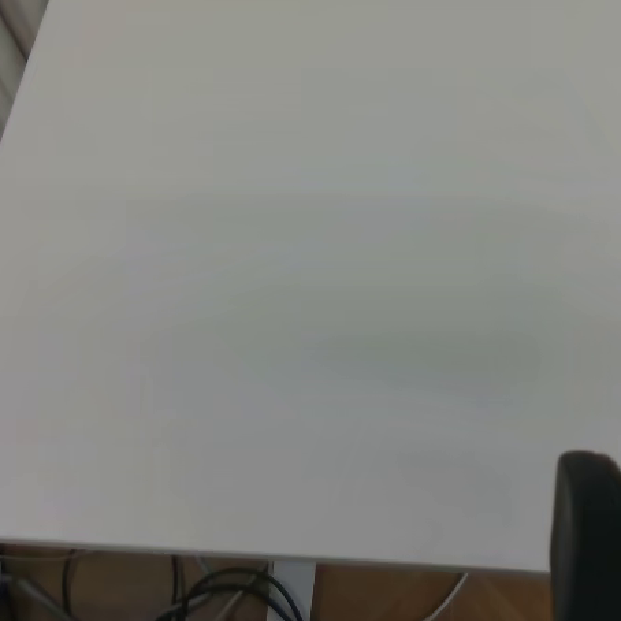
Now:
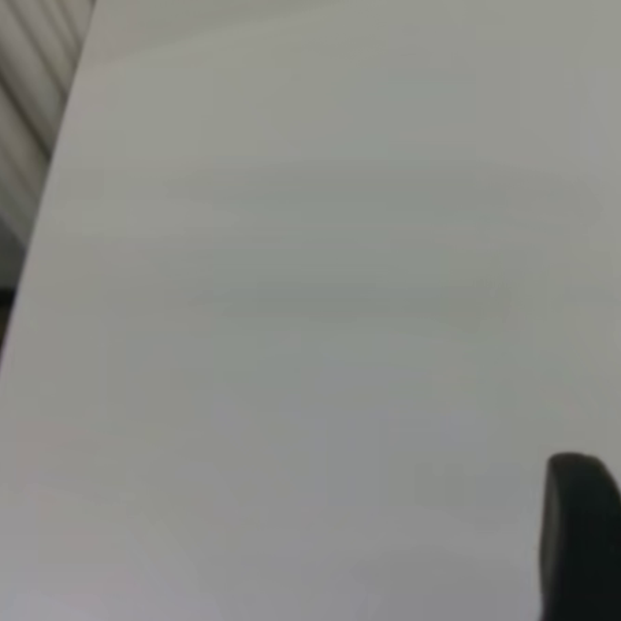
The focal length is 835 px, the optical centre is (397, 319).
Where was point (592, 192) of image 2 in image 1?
[601, 87]
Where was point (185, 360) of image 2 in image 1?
[166, 247]
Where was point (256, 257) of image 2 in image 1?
[244, 147]
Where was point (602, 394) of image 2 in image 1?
[608, 288]
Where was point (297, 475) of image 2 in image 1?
[282, 364]
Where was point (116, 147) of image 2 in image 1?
[100, 35]
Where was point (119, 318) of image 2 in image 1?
[97, 204]
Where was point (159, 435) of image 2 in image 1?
[136, 322]
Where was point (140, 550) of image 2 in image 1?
[111, 437]
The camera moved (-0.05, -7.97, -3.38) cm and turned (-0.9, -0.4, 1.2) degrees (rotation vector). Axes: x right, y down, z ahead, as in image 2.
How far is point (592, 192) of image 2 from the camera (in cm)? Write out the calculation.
Match in image 1: (601, 87)
Lens distortion: small
Without the rotation = (601, 87) rotated by (0.9, 0.4, -1.2) degrees = (603, 68)
Disparity in y = 68 - 192 = -124 px
Pixels from centre = 68 - 319 = -251 px
Depth = (focal length · move down - pixels from centre · move ahead) / disparity = (835 · (-7.97) - (-251) · (-3.38)) / (-124) = (-6654.95 - 848.38) / (-124) = -7503.33 / (-124) = 60.5 cm
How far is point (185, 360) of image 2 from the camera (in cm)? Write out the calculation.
Match in image 1: (166, 247)
Lens distortion: small
Without the rotation = (166, 247) rotated by (0.9, 0.4, -1.2) degrees = (170, 239)
Disparity in y = 239 - 360 = -121 px
Pixels from centre = 239 - 319 = -80 px
Depth = (focal length · move down - pixels from centre · move ahead) / disparity = (835 · (-7.97) - (-80) · (-3.38)) / (-121) = (-6654.95 - 270.4) / (-121) = -6925.35 / (-121) = 57.2 cm
